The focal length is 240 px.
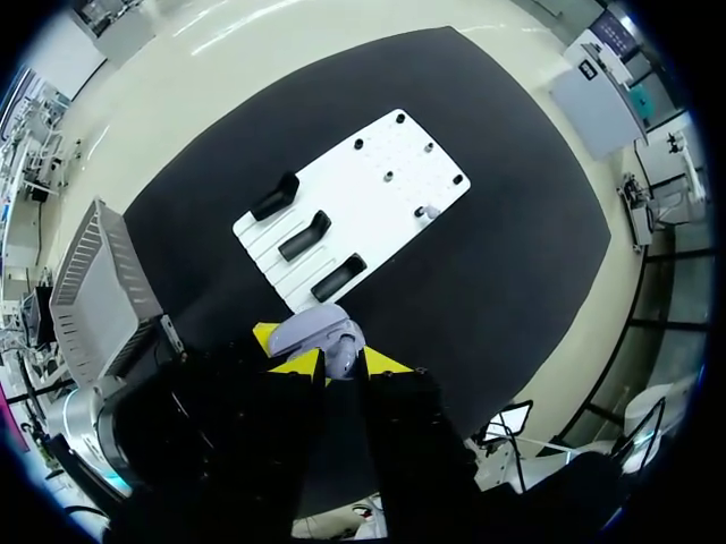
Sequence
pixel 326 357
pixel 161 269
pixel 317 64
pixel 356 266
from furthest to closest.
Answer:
1. pixel 317 64
2. pixel 161 269
3. pixel 356 266
4. pixel 326 357

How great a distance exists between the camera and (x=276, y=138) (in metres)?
0.299

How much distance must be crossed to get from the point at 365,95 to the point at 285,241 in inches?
10.38

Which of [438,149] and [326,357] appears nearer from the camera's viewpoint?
[326,357]

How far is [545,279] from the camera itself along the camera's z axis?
300 mm

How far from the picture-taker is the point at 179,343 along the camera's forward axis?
5.03 inches

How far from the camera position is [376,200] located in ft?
0.959

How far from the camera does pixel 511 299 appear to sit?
29.6 cm

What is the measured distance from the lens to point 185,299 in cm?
27.8

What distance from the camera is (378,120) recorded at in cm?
30.0

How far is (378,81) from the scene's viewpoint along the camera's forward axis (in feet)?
1.023

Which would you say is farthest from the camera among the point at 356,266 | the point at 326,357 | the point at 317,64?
the point at 317,64

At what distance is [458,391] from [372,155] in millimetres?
353

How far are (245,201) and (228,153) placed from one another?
0.090 m

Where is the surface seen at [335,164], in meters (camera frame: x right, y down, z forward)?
(-0.019, -0.130, 0.294)

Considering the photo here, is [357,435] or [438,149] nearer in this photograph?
[357,435]

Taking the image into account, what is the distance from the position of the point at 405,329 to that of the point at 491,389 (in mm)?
188

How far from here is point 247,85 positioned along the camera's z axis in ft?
1.005

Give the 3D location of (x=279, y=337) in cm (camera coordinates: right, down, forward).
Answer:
(-3.5, 3.7, 11.4)

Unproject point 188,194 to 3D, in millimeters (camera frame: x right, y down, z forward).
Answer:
(-240, -105, 290)

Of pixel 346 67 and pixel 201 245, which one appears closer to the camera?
pixel 201 245

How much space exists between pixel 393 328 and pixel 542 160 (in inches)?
16.61

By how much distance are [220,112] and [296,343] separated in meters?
0.400
